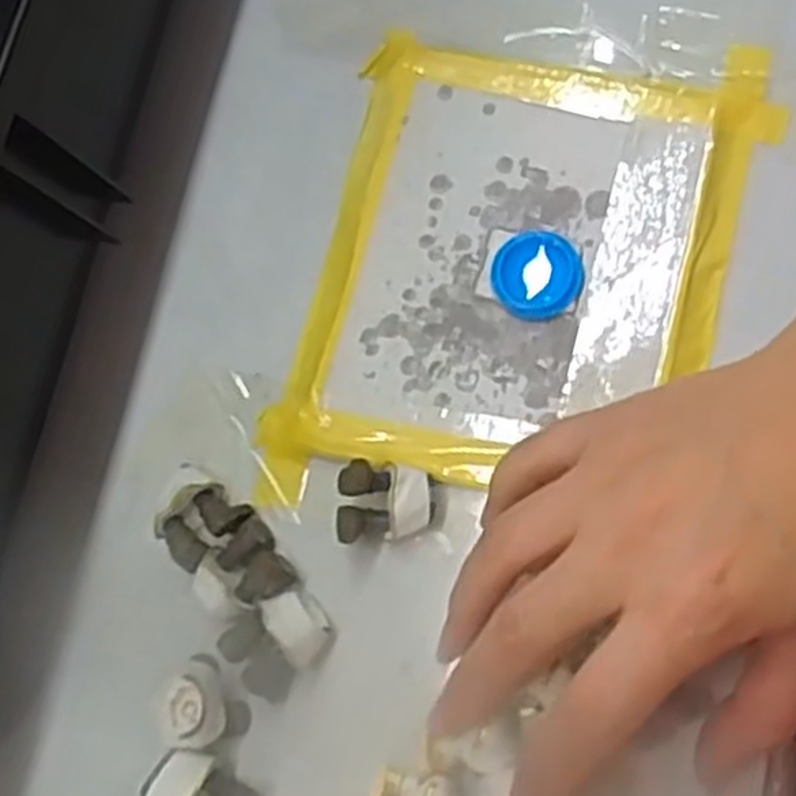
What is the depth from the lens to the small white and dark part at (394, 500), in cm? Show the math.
Edges: (337, 507), (436, 506)
Physical size across the line of sight ≈ 3.1 cm
Size in pixels = √((436 − 337)² + (507 − 506)²) = 99 px
Focal length ≈ 1020 px
Distance from the camera = focal length × physical size ÷ size in pixels = 1020 × 3.1 ÷ 99 = 31.9 cm
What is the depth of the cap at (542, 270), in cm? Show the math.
Edges: (489, 276), (584, 276)
Physical size across the line of sight ≈ 3.1 cm
Size in pixels = 584 − 489 = 95 px
Distance from the camera = focal length × physical size ÷ size in pixels = 1020 × 3.1 ÷ 95 = 33.3 cm
